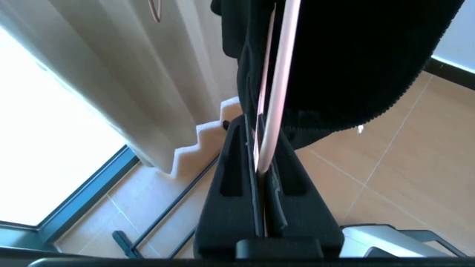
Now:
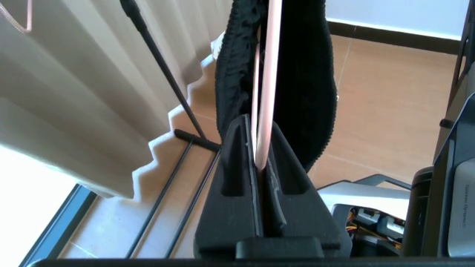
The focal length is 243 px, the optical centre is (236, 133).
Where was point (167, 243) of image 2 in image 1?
[189, 226]
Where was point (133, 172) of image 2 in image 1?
[176, 149]
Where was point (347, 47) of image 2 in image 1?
[426, 84]
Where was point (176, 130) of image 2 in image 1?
[224, 121]
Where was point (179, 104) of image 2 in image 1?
[234, 97]
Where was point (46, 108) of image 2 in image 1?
[125, 74]
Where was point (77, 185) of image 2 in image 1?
[125, 145]
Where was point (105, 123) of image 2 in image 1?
[168, 99]
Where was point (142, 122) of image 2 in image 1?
[197, 106]
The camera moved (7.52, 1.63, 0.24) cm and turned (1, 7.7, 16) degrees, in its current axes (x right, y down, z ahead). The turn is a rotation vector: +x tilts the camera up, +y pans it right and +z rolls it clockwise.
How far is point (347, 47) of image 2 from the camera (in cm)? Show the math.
In image 1: (426, 84)
Lens distortion: small
Without the rotation = (426, 84) rotated by (-1, -7.7, -16) degrees = (360, 51)
Parallax in x = 360 - 347 = 13 px
Pixels from centre = 360 - 236 = 124 px
Depth = (focal length * move right - pixels from centre * move ahead) / parallax = (243 * 7.52 - 124 * 0.24) / 13 = (1827.36 - 29.76) / 13 = 1797.6 / 13 = 138.3 cm
